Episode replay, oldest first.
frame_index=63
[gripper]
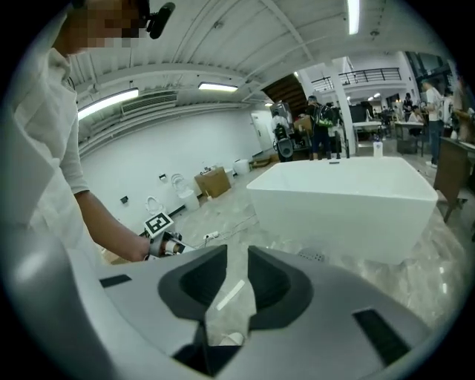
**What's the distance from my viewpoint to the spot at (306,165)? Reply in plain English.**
Roughly 1.09 m from the viewpoint.

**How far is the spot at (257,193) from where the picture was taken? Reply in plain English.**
Roughly 1.01 m.

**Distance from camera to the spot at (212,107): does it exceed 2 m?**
Yes.

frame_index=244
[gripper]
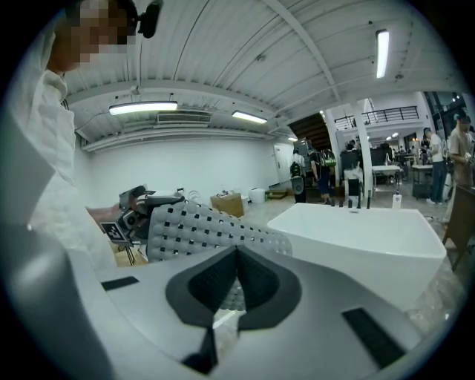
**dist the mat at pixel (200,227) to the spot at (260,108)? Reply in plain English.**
3.19 m

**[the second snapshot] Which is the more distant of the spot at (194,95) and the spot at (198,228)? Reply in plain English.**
The spot at (194,95) sits farther back.

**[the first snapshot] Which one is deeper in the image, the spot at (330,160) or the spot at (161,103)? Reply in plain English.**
The spot at (161,103), it's more distant.

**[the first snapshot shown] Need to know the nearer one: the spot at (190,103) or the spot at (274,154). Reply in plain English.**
The closer one is the spot at (190,103).

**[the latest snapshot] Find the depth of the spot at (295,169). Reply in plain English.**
Roughly 2.71 m from the viewpoint.

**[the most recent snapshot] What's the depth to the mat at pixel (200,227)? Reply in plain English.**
Looks like 0.19 m.

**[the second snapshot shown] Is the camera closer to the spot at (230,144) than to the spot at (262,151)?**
Yes.

